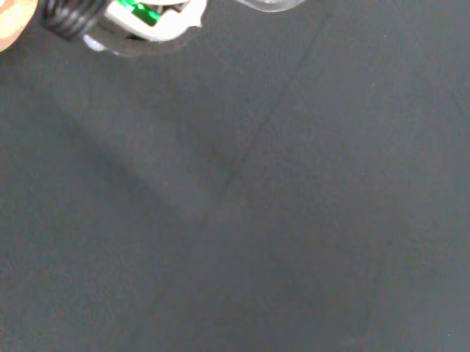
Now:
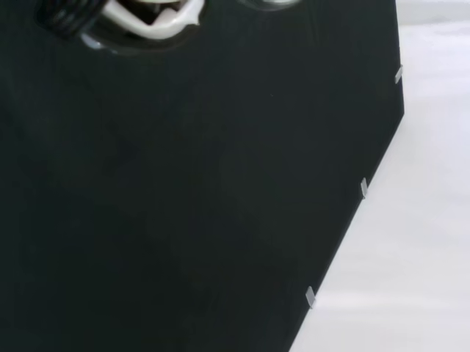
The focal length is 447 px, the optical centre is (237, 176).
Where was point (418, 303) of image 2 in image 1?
out of view
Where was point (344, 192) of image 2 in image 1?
out of view
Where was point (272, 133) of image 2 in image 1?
[385, 123]
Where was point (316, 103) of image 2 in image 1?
[426, 81]
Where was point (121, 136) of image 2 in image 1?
[222, 161]
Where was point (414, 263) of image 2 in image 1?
out of view
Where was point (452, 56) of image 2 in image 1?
out of view
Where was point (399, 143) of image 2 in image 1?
out of view
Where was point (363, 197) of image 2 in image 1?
out of view
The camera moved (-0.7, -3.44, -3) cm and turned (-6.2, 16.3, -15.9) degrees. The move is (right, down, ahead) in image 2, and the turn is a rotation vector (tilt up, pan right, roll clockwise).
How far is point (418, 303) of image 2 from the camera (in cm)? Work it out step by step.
Match in image 1: out of view, so can't triangulate
Depth ~ 71.9 cm
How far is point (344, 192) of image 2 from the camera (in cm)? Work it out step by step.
Match in image 1: out of view, so can't triangulate
Depth ~ 82.2 cm
